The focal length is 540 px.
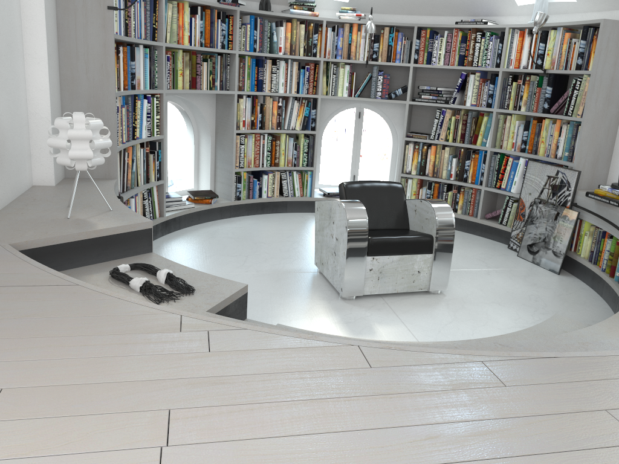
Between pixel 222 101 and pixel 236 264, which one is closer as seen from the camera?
pixel 236 264

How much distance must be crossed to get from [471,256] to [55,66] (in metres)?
3.63

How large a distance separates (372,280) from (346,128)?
2810cm

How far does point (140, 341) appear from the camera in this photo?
1571 millimetres

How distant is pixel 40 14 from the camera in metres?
3.15

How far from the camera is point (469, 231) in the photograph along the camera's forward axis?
5.54 meters

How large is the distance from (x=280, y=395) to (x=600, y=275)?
358 centimetres

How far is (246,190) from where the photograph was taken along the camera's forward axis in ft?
18.5

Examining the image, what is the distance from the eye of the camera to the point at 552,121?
15.7 feet

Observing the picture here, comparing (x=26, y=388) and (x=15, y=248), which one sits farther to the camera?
(x=15, y=248)

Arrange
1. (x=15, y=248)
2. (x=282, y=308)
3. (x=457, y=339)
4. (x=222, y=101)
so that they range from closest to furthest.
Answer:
(x=15, y=248)
(x=457, y=339)
(x=282, y=308)
(x=222, y=101)

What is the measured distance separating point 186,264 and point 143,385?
2842mm

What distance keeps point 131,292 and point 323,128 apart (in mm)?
4243

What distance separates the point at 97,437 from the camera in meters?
1.16

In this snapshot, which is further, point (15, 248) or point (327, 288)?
point (327, 288)

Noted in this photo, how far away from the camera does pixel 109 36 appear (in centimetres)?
350

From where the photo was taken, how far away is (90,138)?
8.76ft

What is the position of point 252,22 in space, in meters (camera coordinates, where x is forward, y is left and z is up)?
(5.20, 0.55, 1.88)

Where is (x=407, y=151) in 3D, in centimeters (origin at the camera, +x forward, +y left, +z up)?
(577, -105, 70)

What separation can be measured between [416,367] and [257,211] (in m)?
4.31

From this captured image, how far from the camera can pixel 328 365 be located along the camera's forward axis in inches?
59.5

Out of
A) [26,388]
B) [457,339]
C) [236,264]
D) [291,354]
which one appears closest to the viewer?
[26,388]

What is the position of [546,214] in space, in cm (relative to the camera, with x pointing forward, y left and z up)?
(467, -206, 1)
